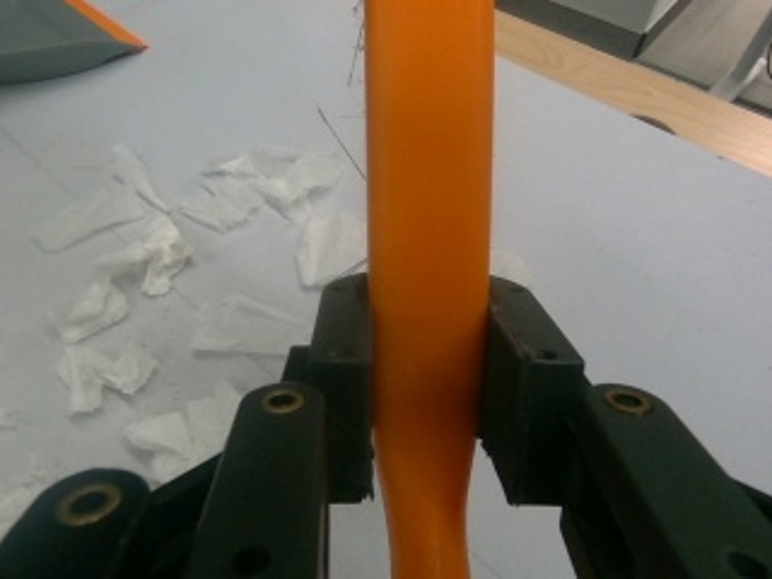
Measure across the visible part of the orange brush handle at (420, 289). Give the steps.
Actual span ≈ 2.0 cm
Opposite edges: (370, 289), (486, 289)
Span in pixels = 486 − 370 = 116 px
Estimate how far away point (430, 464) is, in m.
0.10
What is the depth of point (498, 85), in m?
0.38
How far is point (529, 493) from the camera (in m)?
0.08
